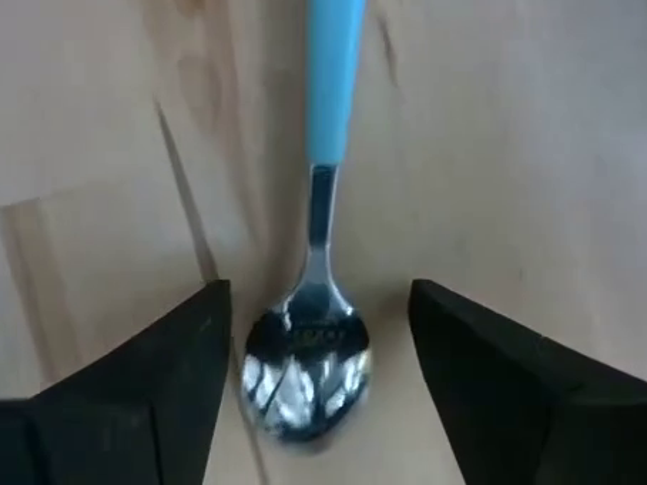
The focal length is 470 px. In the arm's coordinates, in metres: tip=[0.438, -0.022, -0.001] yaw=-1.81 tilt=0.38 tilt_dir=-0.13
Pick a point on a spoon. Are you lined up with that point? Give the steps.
Spoon: at (305, 373)
Going straight down, the gripper lands at: (333, 302)
Error right in the image ≈ -0.007 m
Error up in the image ≈ -0.015 m
Image right, in the arm's axes = (cos(yaw), sin(yaw)) = (cos(-1.81), sin(-1.81)) = (-0.237, -0.972)
Image up, in the arm's axes = (-sin(yaw), cos(yaw)) = (0.972, -0.237)
Move = error right · image right + error up · image up = -0.007 · (-0.237, -0.972) + (-0.015) · (0.972, -0.237) = (-0.013, 0.010) m
Target = tip + move = (0.438, -0.022) + (-0.013, 0.010) = (0.425, -0.012) m
Length of the move = √((-0.013)² + 0.010²) = 0.016 m
Lined up (within 0.02 m)? 0.016 < 0.02, so yes
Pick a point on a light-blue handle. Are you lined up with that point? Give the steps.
Light-blue handle: at (329, 64)
Going straight down, the gripper lands at: (333, 302)
Error right in the image ≈ -0.001 m
Error up in the image ≈ 0.051 m
Image right, in the arm's axes = (cos(yaw), sin(yaw)) = (cos(-1.81), sin(-1.81)) = (-0.237, -0.972)
Image up, in the arm's axes = (-sin(yaw), cos(yaw)) = (0.972, -0.237)
Move = error right · image right + error up · image up = -0.001 · (-0.237, -0.972) + 0.051 · (0.972, -0.237) = (0.050, -0.011) m
Target = tip + move = (0.438, -0.022) + (0.050, -0.011) = (0.488, -0.033) m
Length of the move = √(0.050² + (-0.011)²) = 0.051 m
Lined up (within 0.02 m)? 0.051 ≥ 0.02, so no
